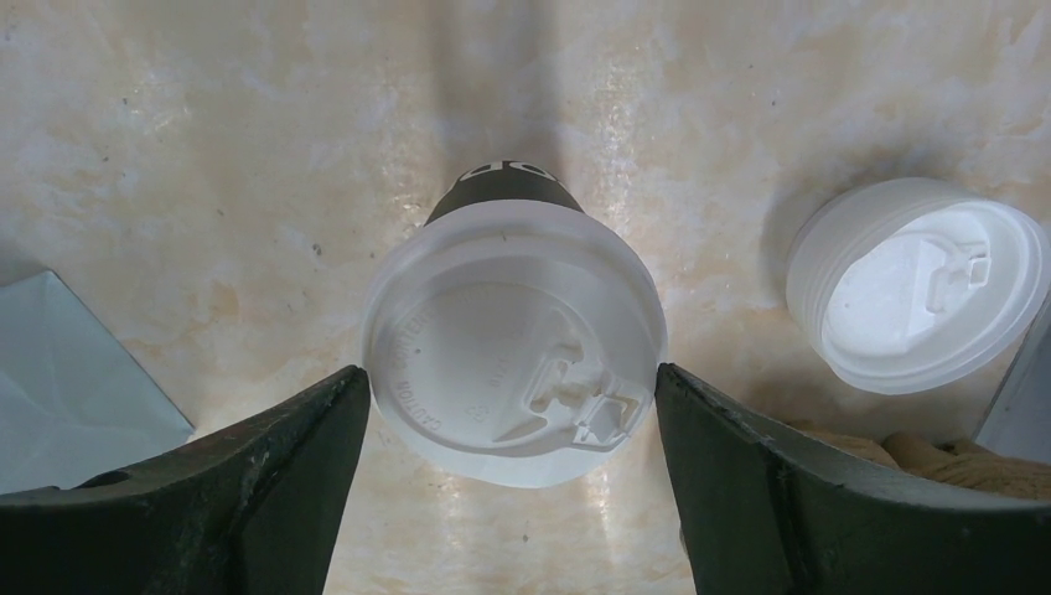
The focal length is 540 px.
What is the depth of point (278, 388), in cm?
29.2
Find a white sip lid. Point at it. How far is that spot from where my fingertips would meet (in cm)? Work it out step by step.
Where the fingertips would meet: at (511, 375), depth ~ 14.9 cm
White sip lid: at (516, 334), depth ~ 13.7 cm
Ahead = object depth - fingertip depth = 13.7 - 14.9 = -1.2 cm
Right of the fingertips ~ 0.1 cm
Down from the fingertips ~ -1.2 cm
Straight-line distance = sqrt(ahead**2 + right**2 + down**2) = sqrt((-1.2)**2 + 0.1**2 + (-1.2)**2) = 1.7 cm
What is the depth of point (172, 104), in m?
0.218
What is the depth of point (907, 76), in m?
0.225
